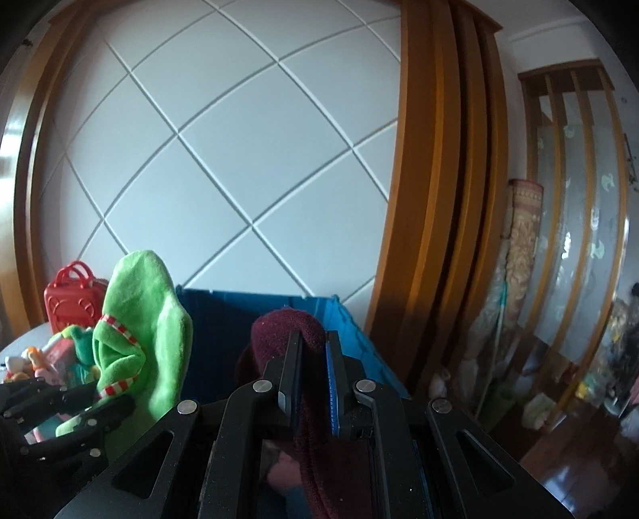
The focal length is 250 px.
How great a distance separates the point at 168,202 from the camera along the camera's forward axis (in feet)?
2.107

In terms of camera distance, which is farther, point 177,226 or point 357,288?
point 357,288

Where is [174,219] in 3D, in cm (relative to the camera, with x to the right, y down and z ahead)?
(-43.7, -12.6, 65.9)

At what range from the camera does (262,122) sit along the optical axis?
0.649 meters

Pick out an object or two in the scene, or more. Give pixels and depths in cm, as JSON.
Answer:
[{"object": "blue plastic container", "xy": [239, 332], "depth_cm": 53.6}, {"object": "rolled rug", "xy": [520, 260], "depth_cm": 80.2}]

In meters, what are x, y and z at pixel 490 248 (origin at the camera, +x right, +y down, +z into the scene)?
(0.642, -0.049, 0.776)

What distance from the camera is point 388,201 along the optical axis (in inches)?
31.09

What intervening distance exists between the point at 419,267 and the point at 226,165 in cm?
66.1

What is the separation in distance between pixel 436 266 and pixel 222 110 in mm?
814

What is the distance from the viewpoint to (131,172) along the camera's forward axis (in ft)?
1.926

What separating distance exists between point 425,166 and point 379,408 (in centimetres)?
76.2

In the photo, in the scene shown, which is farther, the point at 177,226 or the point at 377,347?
the point at 377,347

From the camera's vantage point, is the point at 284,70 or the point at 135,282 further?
the point at 284,70

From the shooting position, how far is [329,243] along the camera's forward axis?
0.781m

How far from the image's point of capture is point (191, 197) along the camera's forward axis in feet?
2.155

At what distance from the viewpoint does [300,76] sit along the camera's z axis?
2.068 feet

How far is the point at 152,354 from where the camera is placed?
12.4 cm

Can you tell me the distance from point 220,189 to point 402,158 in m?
0.540
